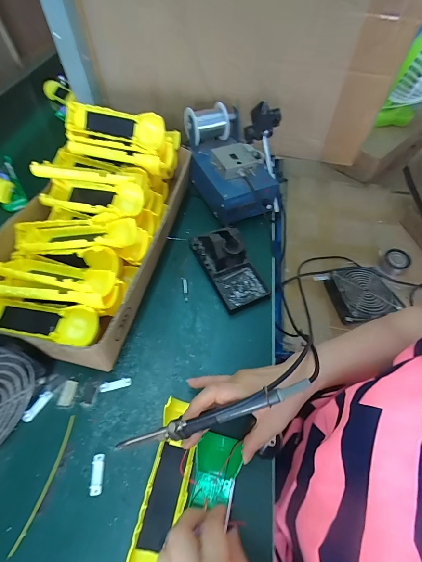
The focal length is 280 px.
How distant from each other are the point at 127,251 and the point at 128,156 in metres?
0.18

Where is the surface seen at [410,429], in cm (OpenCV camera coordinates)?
(13.2, 9.9, 18.4)

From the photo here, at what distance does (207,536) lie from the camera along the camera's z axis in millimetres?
215

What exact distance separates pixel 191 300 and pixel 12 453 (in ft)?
0.94

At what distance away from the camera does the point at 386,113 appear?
3.347ft

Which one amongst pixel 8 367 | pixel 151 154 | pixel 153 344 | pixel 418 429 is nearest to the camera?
pixel 418 429

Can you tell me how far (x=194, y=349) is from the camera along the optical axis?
39.7 cm

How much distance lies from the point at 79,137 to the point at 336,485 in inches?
22.74

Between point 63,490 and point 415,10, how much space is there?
89.3 cm

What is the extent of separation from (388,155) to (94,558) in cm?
118.7

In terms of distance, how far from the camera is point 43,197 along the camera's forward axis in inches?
18.12

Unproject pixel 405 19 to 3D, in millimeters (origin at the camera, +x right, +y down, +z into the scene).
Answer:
(338, -455, 482)

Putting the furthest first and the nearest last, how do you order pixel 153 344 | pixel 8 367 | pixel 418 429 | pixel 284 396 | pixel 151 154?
pixel 151 154 → pixel 153 344 → pixel 8 367 → pixel 284 396 → pixel 418 429

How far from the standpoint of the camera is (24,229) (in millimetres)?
434

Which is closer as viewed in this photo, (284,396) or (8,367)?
(284,396)

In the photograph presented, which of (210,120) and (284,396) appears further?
(210,120)

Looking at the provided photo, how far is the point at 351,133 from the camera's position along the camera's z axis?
0.63 metres

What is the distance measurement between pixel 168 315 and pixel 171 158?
0.977 feet

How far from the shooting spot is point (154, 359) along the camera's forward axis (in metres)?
0.39

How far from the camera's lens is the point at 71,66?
554 millimetres

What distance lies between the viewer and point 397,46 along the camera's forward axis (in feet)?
1.68

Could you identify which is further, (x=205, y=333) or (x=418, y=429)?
(x=205, y=333)

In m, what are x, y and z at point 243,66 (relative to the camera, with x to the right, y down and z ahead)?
(0.051, -0.335, 0.433)
